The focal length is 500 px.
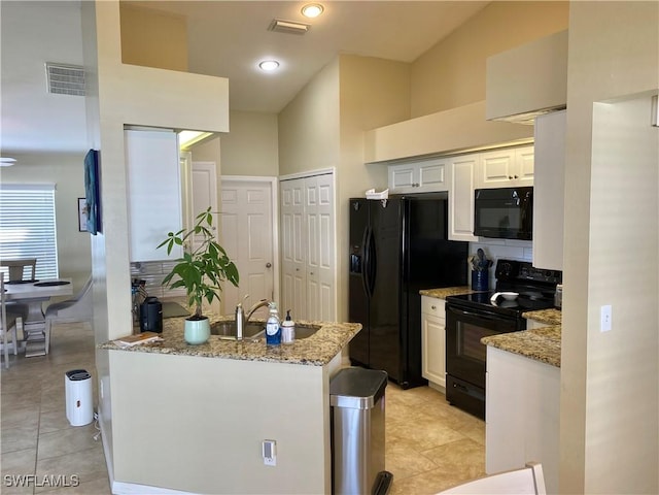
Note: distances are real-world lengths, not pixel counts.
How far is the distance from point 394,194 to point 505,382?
8.30 ft

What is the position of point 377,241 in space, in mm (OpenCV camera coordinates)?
(425, -50, 4402)

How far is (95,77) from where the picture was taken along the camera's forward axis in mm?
2695

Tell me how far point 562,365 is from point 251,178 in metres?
4.50

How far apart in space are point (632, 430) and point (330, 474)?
54.3 inches

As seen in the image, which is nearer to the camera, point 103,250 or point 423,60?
point 103,250

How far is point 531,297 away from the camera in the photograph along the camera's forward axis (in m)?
3.68

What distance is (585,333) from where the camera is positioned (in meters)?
1.98

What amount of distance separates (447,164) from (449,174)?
0.09 metres

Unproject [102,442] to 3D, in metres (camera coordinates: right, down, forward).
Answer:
(-1.54, 1.32, 3.37)

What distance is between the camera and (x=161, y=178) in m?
2.79

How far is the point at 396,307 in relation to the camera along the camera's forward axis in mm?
4238

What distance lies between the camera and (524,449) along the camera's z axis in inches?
96.0

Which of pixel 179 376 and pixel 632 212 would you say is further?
pixel 179 376

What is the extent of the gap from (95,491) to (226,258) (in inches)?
59.6

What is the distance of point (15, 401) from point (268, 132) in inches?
149

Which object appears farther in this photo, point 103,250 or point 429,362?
point 429,362

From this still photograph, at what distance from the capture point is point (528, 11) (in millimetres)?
3717

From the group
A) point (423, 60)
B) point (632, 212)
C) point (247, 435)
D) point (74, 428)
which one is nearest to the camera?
point (632, 212)

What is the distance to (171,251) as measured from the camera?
2.80 metres

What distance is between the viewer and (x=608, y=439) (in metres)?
2.07

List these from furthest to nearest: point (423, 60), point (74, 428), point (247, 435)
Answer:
1. point (423, 60)
2. point (74, 428)
3. point (247, 435)

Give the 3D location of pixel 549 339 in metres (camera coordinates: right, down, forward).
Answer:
(1.15, 0.48, 2.60)
